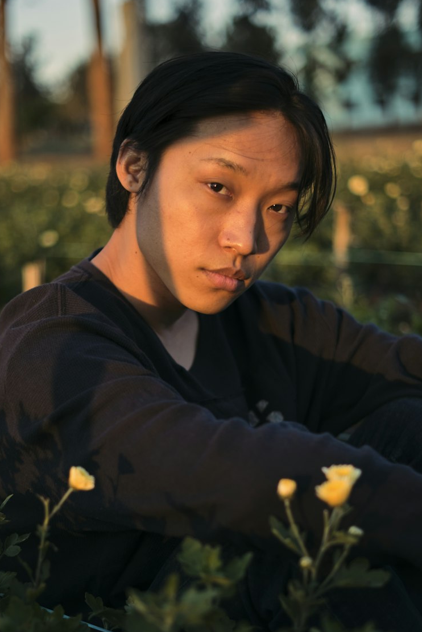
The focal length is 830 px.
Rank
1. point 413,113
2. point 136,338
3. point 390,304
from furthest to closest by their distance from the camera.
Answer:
point 413,113
point 390,304
point 136,338

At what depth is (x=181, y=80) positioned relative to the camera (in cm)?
165

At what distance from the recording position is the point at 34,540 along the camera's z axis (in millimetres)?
1548

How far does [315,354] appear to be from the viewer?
2119 millimetres

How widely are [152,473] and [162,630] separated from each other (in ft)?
1.20

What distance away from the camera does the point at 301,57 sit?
1336 inches

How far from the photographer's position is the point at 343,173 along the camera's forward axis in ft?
31.7

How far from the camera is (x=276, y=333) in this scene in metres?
2.11

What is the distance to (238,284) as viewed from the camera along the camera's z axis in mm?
1621

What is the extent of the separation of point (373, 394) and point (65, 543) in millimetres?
918

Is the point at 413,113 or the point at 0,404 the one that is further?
the point at 413,113

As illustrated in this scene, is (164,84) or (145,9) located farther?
(145,9)

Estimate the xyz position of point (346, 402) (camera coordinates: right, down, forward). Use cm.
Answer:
(35, 23, 214)

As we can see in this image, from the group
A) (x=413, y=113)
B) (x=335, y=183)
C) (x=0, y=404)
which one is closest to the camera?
(x=0, y=404)

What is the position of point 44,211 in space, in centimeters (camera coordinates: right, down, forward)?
(-170, -107, 841)

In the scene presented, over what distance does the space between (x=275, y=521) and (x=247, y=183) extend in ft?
2.43

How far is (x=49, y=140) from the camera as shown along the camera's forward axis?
177 feet

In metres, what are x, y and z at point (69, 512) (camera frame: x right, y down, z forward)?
(-0.23, 0.32, 1.32)

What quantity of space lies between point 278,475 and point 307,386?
1.01 m

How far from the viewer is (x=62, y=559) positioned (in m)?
1.48

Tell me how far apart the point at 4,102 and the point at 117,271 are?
2303 centimetres

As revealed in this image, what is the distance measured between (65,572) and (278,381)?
2.51ft
